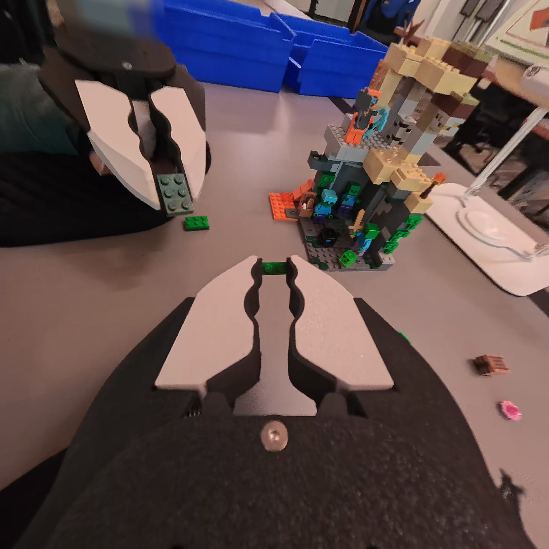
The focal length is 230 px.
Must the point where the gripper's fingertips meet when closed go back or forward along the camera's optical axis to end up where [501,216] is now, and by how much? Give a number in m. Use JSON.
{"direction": "forward", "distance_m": 0.259}

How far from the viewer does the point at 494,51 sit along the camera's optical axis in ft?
1.010

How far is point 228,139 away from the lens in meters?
0.384

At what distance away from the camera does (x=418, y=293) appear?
26.6cm

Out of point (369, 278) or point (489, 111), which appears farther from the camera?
point (489, 111)

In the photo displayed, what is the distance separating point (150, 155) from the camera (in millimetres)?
203

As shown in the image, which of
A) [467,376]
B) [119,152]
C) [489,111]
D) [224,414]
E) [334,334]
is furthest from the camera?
[489,111]

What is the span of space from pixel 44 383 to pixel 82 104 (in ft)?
0.590

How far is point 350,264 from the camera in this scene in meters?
0.257

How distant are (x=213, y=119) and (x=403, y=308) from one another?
0.433m

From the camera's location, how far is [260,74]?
1.664 feet

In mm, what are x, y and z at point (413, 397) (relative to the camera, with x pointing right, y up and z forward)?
(37, -32, 61)

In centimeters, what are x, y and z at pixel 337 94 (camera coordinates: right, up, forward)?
(16.7, 47.6, 60.9)

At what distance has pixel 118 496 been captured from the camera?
1.63 inches

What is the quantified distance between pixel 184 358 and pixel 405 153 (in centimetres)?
26.5

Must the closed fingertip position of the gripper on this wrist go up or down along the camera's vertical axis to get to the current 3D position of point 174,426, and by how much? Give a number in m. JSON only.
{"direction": "down", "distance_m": 0.042}

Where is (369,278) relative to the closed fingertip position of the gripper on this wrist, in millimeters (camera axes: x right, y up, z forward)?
(108, -14, 120)

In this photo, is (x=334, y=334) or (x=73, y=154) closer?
(x=334, y=334)

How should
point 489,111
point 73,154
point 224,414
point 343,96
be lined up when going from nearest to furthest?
point 224,414 → point 73,154 → point 343,96 → point 489,111

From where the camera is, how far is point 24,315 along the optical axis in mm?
174

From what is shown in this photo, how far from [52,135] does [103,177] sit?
0.201 feet

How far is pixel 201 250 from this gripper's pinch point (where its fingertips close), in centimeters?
12.5

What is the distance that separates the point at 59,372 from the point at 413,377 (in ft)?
0.698

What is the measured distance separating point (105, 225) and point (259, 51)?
1.623ft

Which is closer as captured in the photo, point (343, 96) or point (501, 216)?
point (501, 216)

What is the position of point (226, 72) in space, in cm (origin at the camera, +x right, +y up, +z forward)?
(-10.3, 43.0, 49.0)

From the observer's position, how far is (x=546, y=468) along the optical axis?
0.183 metres
